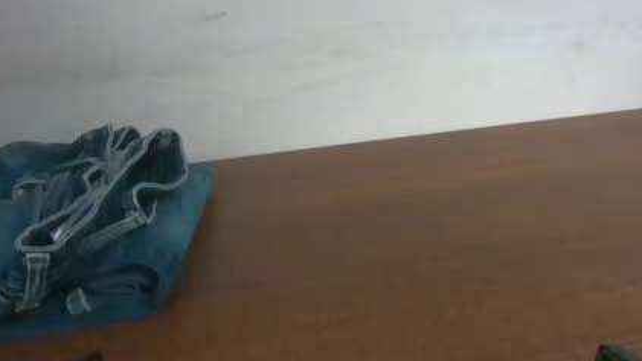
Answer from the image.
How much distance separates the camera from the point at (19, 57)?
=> 553 mm
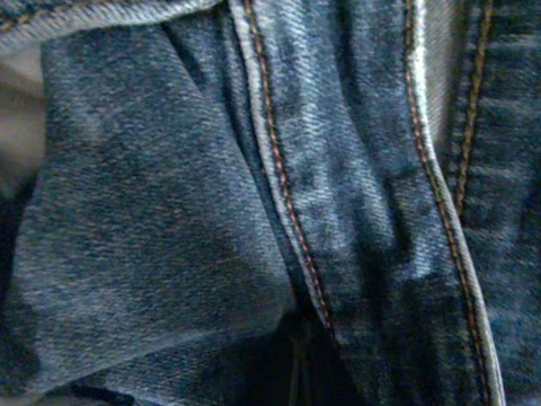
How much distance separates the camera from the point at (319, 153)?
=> 73 mm
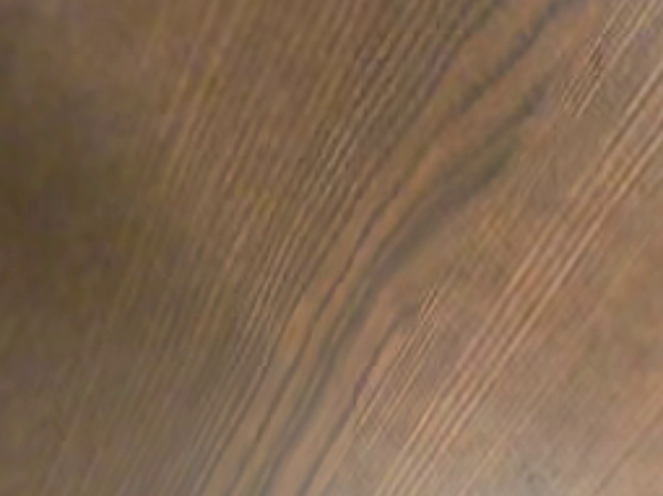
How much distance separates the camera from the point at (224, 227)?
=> 212 mm
